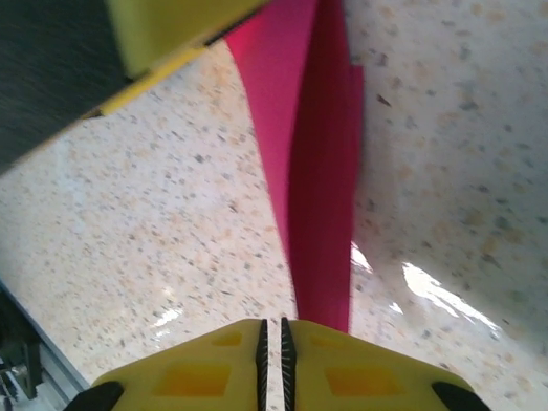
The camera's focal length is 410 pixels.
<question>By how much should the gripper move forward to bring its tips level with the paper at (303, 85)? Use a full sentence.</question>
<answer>The approach-axis offset between the TCP and the paper at (303, 85) is 1.9 inches.</answer>
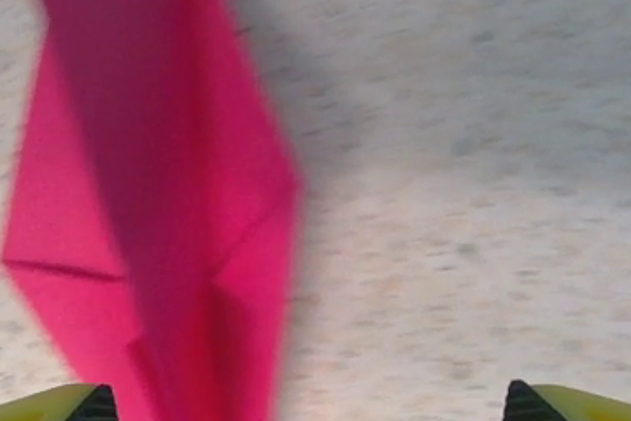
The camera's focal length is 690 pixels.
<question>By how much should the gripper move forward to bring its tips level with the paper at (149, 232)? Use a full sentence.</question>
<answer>The approach-axis offset between the TCP and the paper at (149, 232) is 3.9 inches.</answer>
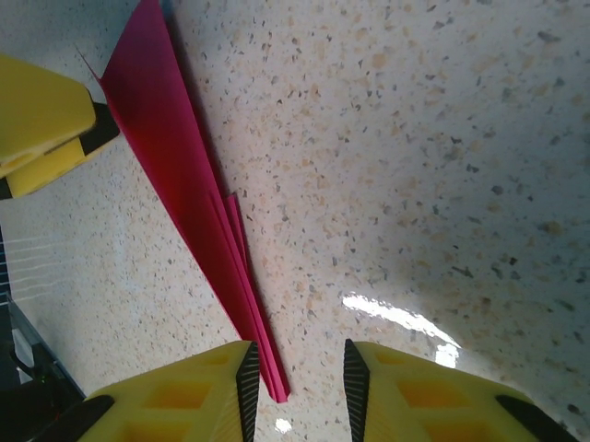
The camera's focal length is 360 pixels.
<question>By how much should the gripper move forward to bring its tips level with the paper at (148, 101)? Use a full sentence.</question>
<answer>The approach-axis offset between the TCP and the paper at (148, 101) is 5.0 inches.</answer>
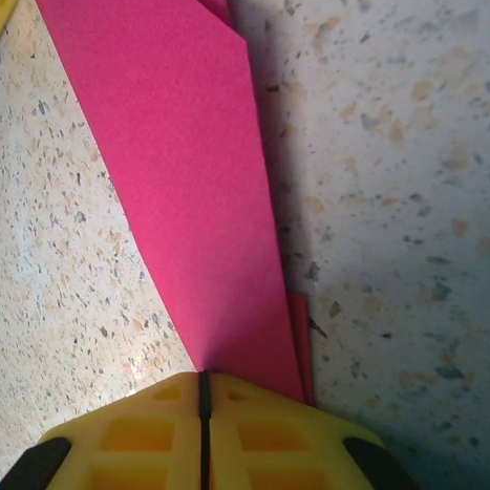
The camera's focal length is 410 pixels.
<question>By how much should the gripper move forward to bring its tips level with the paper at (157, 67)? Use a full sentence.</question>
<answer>The approach-axis offset between the TCP and the paper at (157, 67) is 0.8 inches.</answer>
